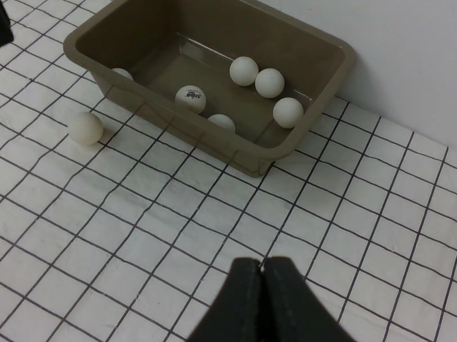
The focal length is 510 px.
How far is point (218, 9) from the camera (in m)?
0.71
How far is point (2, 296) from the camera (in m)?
0.51
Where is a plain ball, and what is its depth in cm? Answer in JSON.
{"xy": [242, 69], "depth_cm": 70.0}
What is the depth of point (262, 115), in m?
0.69
